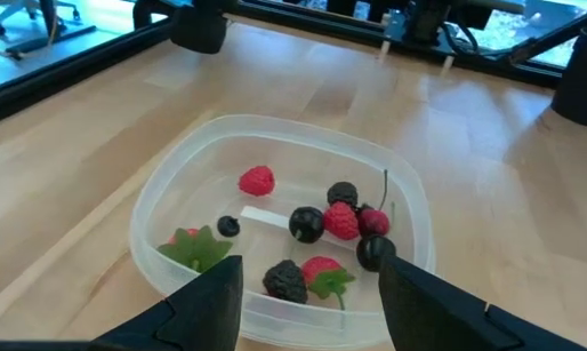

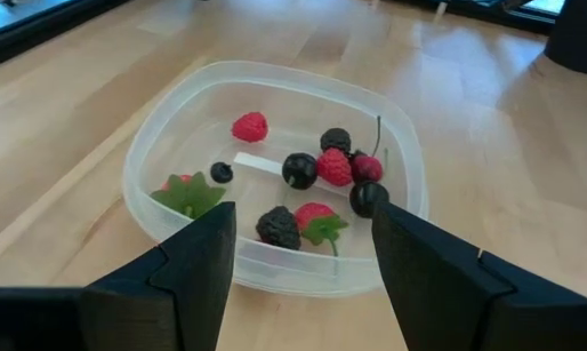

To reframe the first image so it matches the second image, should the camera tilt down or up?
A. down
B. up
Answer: A. down
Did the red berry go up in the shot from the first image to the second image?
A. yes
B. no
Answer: A. yes
